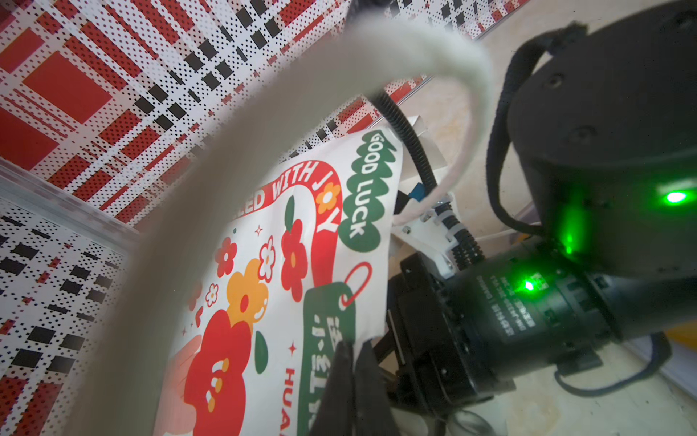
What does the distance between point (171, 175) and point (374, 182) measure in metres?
0.53

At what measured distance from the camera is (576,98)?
0.07 m

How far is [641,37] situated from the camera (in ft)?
0.22

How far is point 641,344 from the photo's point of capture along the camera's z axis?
0.578ft

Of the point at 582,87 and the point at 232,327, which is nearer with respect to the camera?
the point at 582,87

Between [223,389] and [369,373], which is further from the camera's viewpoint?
[223,389]

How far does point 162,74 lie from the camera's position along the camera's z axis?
406 mm

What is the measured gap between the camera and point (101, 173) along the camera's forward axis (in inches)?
17.36

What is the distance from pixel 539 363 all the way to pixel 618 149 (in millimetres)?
101

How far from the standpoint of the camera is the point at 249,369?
0.412 feet

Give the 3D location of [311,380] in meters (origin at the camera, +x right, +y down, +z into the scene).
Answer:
(-0.017, 0.064, 0.100)

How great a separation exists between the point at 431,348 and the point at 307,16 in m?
0.53

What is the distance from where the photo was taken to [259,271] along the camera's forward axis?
15.5 cm

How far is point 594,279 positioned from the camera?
0.11 m

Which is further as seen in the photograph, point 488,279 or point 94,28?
point 94,28

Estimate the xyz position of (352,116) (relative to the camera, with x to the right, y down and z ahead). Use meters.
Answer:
(0.000, -0.221, 0.585)

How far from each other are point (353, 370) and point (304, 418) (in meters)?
0.04
